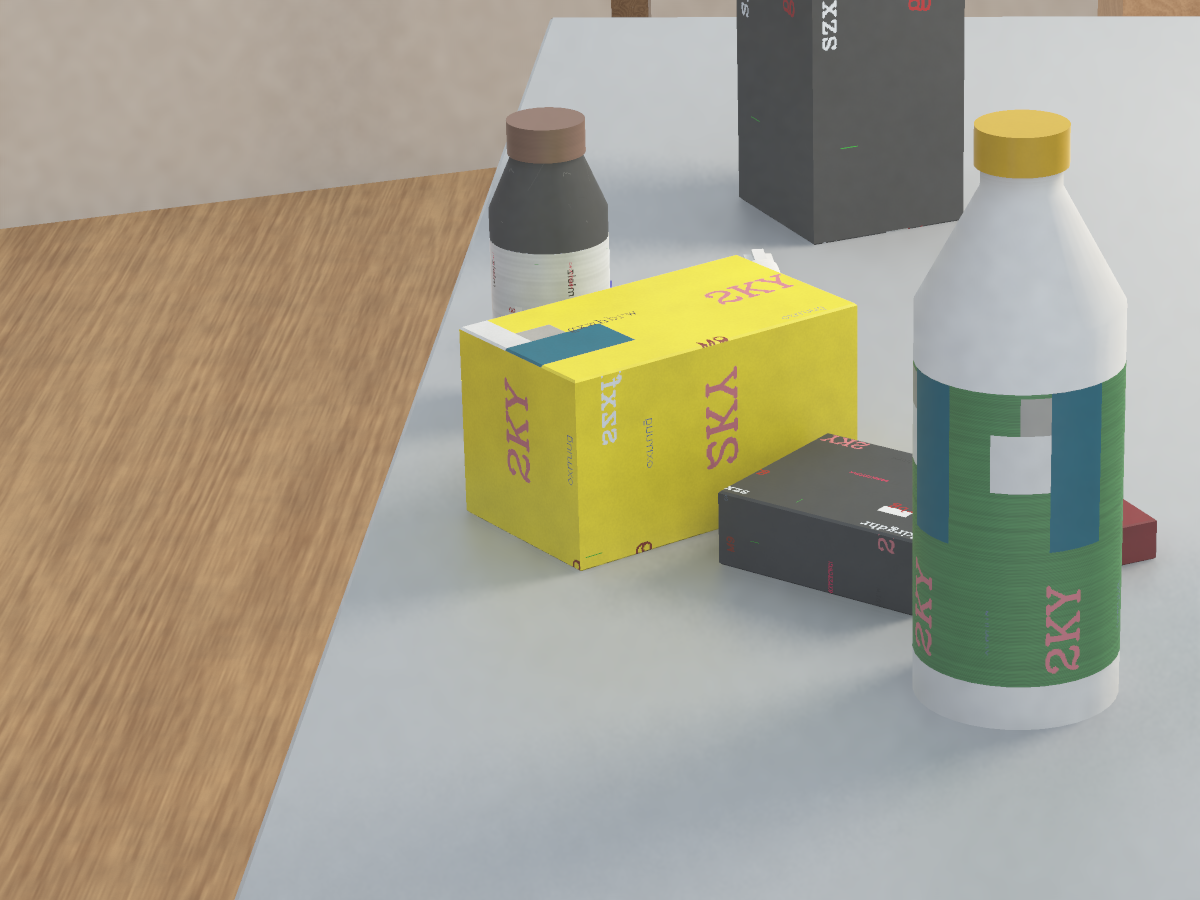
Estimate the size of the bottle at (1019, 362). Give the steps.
True size ≈ 19.8 cm
Edge pixels: (1018, 729), (1020, 110)
Size in pixels = √((1020 − 1018)² + (729 − 110)²) = 619 px
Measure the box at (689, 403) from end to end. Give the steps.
True size ≈ 14.6 cm
Edge pixels: (465, 463), (856, 360)
Size in pixels = √((856 − 465)² + (463 − 360)²) = 404 px
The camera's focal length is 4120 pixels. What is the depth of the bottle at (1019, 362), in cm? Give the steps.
Depth = focal length × true size / size in pixels = 4120 × 19.8 / 619 = 131.8 cm
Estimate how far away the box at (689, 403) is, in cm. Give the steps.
Depth = focal length × true size / size in pixels = 4120 × 14.6 / 404 = 148.9 cm
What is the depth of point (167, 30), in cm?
428.4
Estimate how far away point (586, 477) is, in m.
1.431
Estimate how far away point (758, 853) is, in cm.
123.9
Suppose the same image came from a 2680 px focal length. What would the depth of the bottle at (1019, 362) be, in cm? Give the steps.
Depth = focal length × true size / size in pixels = 2680 × 19.8 / 619 = 85.7 cm
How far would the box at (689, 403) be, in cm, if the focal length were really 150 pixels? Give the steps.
Depth = focal length × true size / size in pixels = 150 × 14.6 / 404 = 5.4 cm
